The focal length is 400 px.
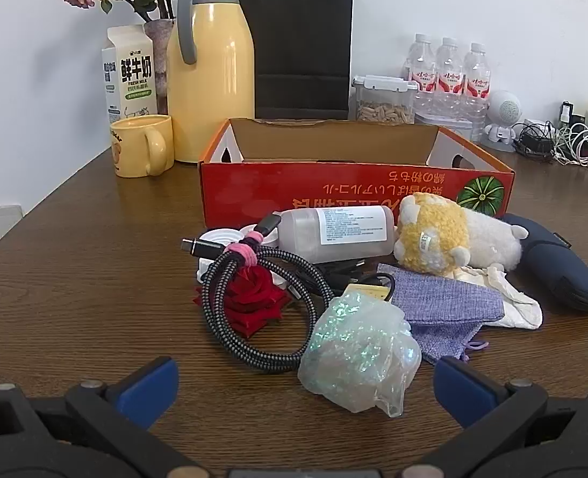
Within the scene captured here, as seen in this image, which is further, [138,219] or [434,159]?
[434,159]

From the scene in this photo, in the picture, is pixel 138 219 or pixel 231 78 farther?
pixel 231 78

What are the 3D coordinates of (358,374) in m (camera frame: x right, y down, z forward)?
(0.031, 0.066, 0.186)

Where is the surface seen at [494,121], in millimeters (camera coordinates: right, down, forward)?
(440, -266, 782)

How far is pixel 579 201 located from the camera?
0.53 m

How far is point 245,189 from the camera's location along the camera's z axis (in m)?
0.38

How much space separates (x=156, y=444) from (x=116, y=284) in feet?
0.91

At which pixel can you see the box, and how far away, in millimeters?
(353, 190), 383 millimeters

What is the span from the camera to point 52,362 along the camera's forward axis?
9.06 inches

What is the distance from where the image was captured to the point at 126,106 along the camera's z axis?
24.35 inches

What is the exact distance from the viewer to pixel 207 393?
0.22 metres

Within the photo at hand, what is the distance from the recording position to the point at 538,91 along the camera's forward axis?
2.562 ft

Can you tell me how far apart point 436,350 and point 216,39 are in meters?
0.50

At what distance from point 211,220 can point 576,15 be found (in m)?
0.97

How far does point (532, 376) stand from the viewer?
222mm

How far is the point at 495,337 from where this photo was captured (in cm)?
25.8

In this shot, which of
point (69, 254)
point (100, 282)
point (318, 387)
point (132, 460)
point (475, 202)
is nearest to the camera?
point (132, 460)

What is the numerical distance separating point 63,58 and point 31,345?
0.77m
